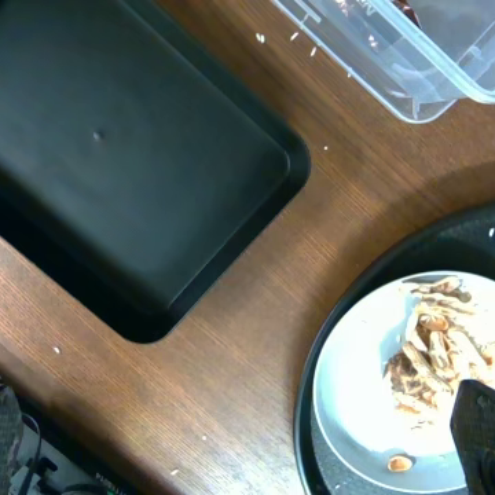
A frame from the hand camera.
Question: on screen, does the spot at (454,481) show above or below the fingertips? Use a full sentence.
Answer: In the photo, the spot at (454,481) is below the fingertips.

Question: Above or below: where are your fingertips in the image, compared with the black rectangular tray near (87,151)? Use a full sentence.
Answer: The fingertips appear below the black rectangular tray near (87,151) in the image.

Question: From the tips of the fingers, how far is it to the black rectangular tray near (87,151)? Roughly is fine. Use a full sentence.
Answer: From the fingertips, the distance to the black rectangular tray near (87,151) comes to 29 centimetres.

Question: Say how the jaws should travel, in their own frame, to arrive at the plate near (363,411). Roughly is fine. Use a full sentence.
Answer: Relative to the jaws and in their own frame, the plate near (363,411) is 10 centimetres to the right, 21 centimetres down and 20 centimetres forward.

